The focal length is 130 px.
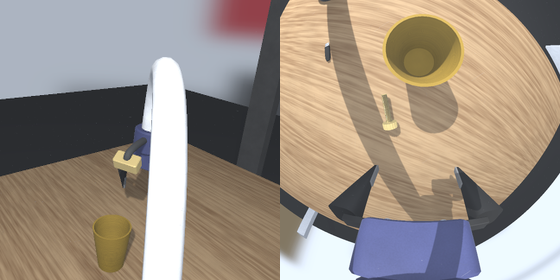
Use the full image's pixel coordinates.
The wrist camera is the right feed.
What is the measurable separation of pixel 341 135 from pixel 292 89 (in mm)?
169

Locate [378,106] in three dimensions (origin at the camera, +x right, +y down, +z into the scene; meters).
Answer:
(-0.069, -0.055, 0.197)

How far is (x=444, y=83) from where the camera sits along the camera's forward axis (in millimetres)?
187

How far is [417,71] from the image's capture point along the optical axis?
173 millimetres

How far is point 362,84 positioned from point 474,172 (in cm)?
30.0

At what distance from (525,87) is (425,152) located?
0.870ft

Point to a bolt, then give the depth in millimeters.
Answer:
(389,122), 194 millimeters

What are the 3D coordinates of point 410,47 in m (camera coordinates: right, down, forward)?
(-0.013, -0.133, 0.147)

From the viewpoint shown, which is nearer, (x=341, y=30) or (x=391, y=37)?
(x=391, y=37)

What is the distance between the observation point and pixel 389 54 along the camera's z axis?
3.88 inches

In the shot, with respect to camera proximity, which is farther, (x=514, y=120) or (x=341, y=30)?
(x=514, y=120)

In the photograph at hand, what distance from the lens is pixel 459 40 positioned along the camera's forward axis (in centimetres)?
8.7

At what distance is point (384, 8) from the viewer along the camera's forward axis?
4.70 inches

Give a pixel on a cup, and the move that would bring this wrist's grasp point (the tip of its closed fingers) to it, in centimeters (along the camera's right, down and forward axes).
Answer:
(423,50), offset (0.9, -16.9, 1.9)

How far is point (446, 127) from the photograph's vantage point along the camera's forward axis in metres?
0.22

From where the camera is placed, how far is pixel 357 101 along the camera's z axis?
0.622ft

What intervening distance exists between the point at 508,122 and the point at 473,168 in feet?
0.43

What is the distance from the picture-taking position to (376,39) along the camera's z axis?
0.481 feet

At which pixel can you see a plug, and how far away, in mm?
[327, 52], 137 mm
